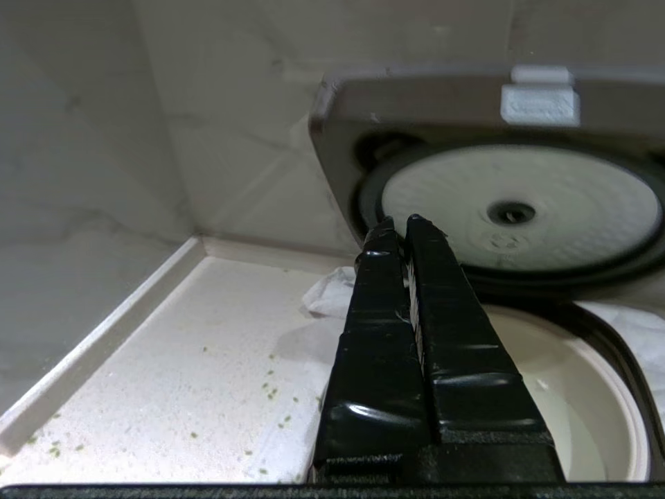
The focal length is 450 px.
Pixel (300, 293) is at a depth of 25 inches.
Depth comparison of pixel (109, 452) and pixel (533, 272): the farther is pixel (109, 452).
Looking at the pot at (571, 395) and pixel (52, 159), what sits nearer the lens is the pot at (571, 395).
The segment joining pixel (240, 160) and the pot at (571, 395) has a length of 22 inches.
